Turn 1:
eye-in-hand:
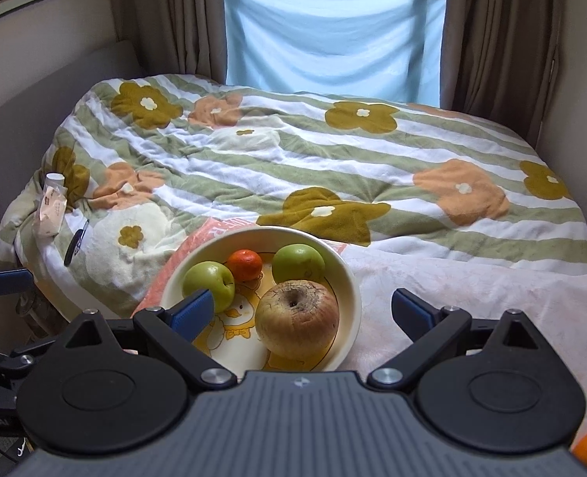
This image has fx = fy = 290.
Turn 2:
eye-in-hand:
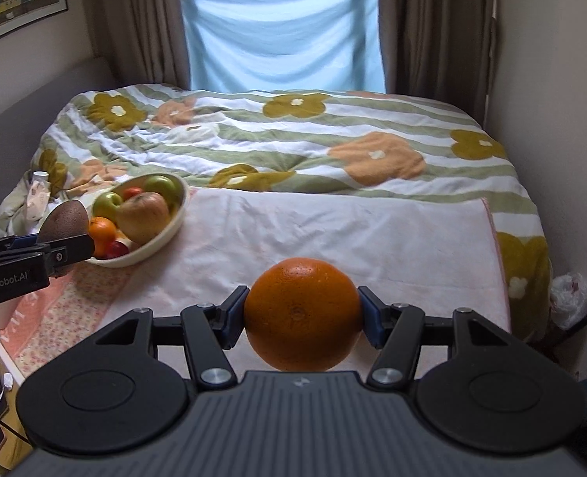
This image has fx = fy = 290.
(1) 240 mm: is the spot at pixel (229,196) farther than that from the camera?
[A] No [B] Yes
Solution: B
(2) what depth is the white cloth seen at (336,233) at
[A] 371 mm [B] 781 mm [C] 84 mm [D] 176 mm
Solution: A
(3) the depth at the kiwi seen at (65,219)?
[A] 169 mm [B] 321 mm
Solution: A
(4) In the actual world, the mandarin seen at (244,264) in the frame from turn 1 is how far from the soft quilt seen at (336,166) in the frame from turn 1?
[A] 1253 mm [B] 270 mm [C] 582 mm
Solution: C
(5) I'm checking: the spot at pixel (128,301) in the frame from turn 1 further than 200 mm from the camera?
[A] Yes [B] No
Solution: A
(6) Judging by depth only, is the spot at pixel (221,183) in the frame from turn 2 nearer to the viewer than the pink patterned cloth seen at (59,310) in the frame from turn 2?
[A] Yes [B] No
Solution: B
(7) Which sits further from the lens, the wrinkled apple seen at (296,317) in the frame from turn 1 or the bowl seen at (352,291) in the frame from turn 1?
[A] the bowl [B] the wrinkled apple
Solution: A
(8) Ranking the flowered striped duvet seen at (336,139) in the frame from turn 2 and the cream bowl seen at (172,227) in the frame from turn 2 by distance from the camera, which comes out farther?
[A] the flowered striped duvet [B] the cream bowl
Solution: A
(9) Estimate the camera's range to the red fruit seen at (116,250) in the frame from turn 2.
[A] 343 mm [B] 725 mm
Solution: A
